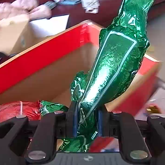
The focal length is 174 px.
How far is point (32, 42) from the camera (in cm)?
92.2
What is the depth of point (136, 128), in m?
0.08
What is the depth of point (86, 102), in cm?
11.1
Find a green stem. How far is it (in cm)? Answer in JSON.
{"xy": [114, 61], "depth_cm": 10.6}
